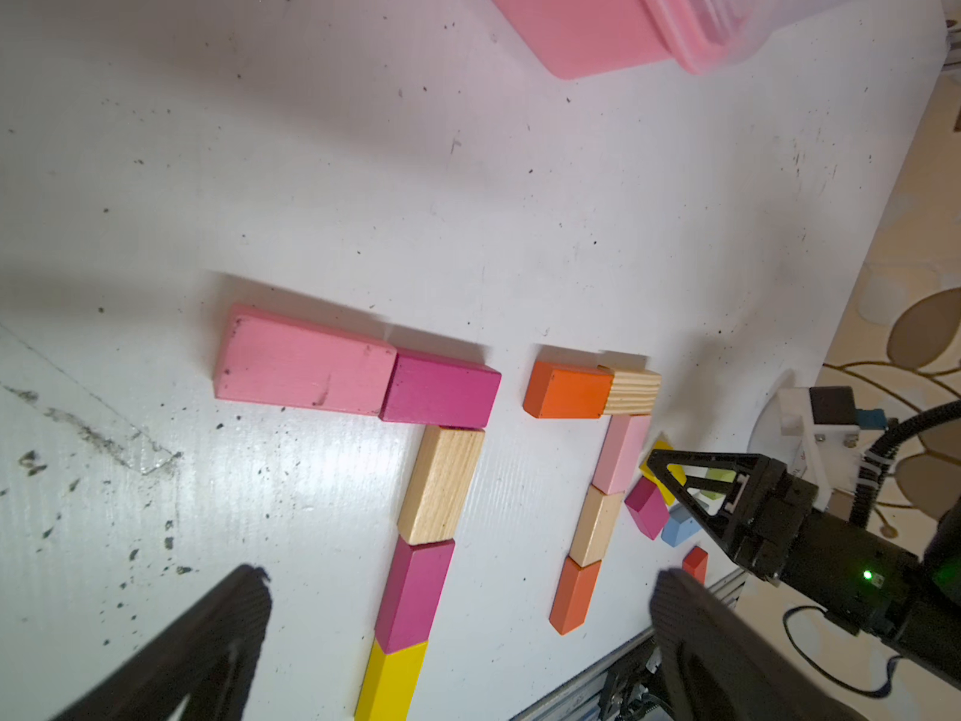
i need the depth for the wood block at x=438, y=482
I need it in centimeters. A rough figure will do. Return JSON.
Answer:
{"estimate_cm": 20}
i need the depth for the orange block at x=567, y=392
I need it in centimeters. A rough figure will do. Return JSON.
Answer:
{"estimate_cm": 24}
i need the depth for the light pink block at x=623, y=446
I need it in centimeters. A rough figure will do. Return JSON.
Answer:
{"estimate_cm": 29}
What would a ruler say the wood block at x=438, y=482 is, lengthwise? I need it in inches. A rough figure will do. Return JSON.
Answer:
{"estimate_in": 2}
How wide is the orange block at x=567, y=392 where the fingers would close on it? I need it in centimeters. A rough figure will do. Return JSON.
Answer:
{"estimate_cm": 3}
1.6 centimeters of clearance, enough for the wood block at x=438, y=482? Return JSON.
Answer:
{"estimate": false}
